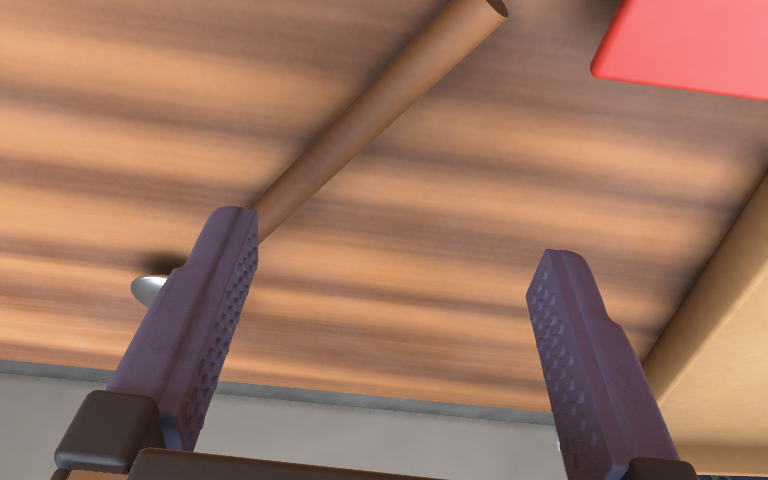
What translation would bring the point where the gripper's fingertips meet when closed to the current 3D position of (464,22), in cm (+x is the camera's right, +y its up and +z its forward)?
(1.5, 5.4, -0.8)

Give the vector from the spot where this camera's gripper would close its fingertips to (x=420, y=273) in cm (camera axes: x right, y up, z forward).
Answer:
(1.1, -1.0, 8.7)

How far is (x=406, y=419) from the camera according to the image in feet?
7.630

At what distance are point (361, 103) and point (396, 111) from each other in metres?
0.010

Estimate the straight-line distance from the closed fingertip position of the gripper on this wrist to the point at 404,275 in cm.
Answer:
8.9

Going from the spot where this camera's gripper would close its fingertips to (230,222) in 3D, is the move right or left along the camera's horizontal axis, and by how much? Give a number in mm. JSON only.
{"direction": "left", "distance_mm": 38}

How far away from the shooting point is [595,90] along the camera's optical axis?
0.483ft

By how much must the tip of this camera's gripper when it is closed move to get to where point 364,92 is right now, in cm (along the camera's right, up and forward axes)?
(-0.9, 4.4, 1.4)

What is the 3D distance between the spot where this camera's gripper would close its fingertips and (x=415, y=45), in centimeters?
5.2

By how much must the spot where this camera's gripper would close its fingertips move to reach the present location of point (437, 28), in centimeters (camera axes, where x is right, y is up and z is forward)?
(0.9, 5.4, -0.4)

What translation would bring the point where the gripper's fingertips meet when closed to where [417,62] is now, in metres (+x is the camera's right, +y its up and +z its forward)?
(0.005, 0.048, 0.001)

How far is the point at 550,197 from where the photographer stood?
0.590 ft

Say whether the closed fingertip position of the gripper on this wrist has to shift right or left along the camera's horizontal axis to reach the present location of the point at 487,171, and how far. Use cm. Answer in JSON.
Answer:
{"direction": "right", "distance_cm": 3.0}

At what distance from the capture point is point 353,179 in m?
0.178

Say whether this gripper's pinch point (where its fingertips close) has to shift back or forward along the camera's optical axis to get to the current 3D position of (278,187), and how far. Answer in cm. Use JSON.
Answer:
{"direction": "forward", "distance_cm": 4.0}

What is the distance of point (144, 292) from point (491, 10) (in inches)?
6.61

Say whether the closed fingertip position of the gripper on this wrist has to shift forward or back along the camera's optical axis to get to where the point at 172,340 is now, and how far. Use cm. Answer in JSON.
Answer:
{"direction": "back", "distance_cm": 4.0}

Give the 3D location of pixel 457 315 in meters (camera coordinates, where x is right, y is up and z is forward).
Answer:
(0.034, -0.034, 0.240)

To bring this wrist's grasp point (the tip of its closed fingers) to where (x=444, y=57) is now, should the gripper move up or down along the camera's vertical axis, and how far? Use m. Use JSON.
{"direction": "up", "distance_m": 0.048}
